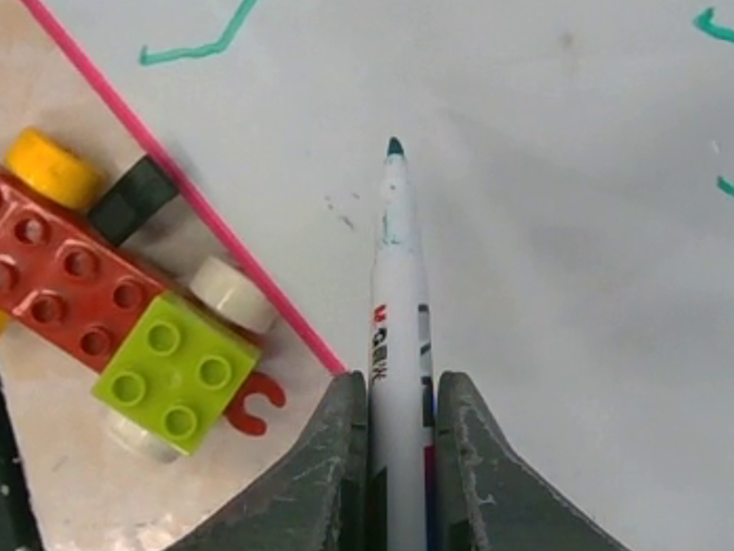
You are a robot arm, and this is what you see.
the point at (127, 234) depth (from camera) - 26.3 cm
nearer of the point at (83, 356) and the point at (589, 291) - the point at (589, 291)
farther target (the point at (15, 354), the point at (299, 186)) - the point at (15, 354)
camera-to-point at (133, 474) distance - 29.6 cm
range to the point at (181, 497) - 29.6 cm
